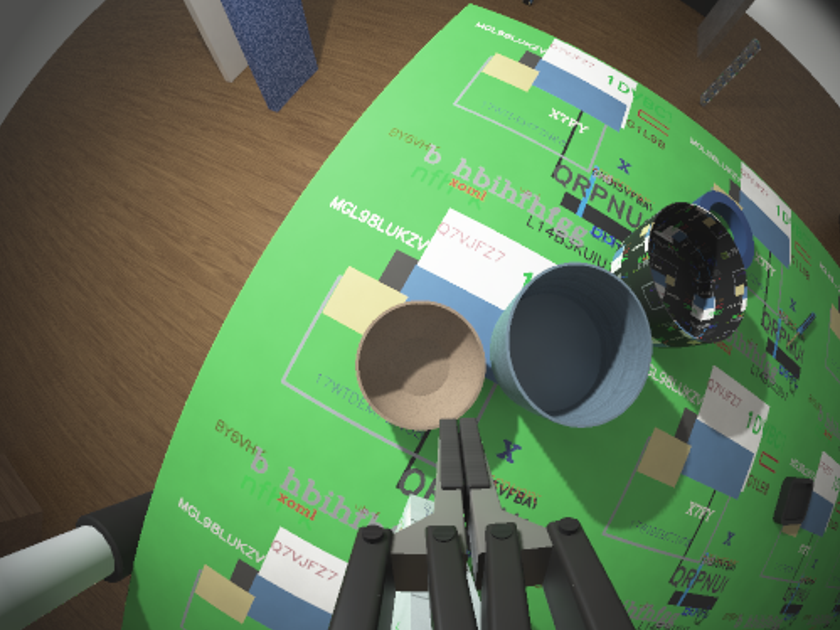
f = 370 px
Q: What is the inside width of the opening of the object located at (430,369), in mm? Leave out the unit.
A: 99
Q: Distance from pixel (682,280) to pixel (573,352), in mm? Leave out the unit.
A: 168
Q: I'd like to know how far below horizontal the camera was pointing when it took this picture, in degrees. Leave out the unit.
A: 80
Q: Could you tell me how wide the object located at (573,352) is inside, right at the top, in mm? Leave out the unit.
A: 120
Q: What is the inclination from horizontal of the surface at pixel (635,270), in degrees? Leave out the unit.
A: 89
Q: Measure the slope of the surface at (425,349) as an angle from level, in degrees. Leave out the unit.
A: 0
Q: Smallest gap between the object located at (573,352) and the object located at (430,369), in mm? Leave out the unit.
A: 9
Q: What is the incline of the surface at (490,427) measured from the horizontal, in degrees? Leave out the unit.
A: 0
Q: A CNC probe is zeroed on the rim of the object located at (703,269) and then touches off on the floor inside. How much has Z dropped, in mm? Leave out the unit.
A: 68
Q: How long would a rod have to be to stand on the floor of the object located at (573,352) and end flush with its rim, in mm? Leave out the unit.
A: 75
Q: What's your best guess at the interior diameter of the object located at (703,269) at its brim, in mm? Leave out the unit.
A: 137
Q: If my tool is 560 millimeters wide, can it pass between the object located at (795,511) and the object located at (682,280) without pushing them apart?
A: No.
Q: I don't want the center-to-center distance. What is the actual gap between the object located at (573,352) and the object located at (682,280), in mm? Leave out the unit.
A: 25
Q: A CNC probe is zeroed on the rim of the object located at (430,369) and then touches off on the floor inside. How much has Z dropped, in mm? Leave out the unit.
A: 33
